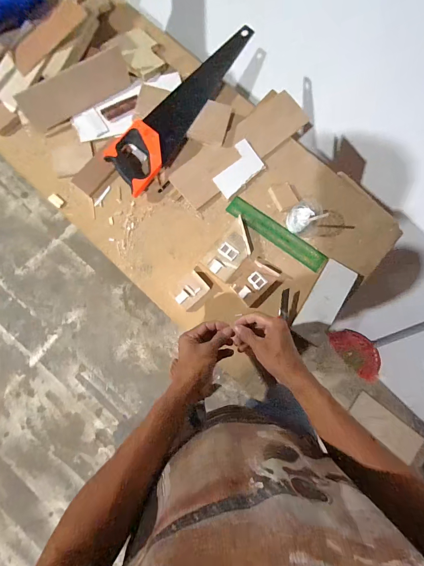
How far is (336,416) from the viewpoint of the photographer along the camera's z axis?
38.9 centimetres

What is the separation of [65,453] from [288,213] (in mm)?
1369

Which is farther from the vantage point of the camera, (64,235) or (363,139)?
(64,235)

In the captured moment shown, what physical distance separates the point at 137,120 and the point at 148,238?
269 millimetres

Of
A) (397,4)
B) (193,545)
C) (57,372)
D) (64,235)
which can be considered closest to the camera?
(193,545)

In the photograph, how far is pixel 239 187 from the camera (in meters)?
0.69

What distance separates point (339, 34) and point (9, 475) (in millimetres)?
2085

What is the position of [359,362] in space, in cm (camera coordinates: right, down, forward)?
(71.4, 38.2, 138.7)

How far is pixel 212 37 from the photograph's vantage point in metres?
1.03

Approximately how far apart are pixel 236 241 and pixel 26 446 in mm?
1343

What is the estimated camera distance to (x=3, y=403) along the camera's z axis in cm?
130.4

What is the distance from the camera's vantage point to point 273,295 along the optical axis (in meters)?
0.65

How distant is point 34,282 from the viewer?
4.574ft

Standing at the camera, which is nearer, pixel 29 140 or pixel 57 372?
pixel 29 140

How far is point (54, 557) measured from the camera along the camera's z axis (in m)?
0.29

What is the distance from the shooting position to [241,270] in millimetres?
639

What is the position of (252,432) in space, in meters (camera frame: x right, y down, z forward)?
(0.054, 0.199, 0.383)

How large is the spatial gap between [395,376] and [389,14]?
1.37 metres

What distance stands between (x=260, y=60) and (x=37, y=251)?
1.29 m

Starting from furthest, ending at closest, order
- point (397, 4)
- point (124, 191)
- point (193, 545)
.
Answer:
point (397, 4), point (124, 191), point (193, 545)

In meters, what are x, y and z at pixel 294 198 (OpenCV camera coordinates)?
(0.196, -0.200, 0.685)

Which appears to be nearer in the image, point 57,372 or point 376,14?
point 376,14

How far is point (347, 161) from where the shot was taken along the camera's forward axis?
3.339ft
